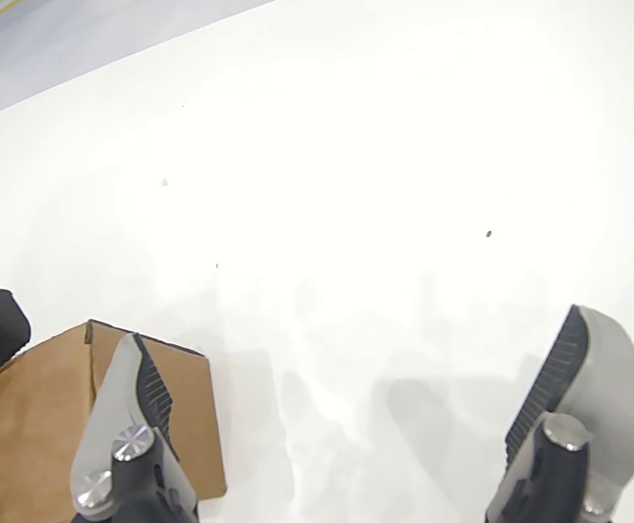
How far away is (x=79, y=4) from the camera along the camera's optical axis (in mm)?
2581

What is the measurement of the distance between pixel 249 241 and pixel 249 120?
114 mm

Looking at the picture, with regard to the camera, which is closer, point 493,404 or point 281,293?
point 493,404

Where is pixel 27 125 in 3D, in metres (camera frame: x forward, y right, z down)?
(0.498, -0.345, -0.162)

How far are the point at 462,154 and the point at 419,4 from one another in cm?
13.9

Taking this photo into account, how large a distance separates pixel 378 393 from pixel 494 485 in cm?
6.4

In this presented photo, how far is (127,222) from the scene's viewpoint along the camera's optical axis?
0.34 metres

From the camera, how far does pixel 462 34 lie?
0.27 m

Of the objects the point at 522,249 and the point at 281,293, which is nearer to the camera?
the point at 522,249

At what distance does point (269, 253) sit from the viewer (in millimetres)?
261

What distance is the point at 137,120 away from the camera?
15.75 inches

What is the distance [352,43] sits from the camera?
0.32 metres

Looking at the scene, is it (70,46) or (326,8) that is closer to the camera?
(326,8)

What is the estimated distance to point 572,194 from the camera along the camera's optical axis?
7.79 inches

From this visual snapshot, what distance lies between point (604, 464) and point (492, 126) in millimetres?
206

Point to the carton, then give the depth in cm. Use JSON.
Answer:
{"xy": [32, 441], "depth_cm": 16.1}

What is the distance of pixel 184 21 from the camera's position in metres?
1.95

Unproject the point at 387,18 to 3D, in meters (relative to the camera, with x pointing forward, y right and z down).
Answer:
(0.314, 0.053, -0.177)
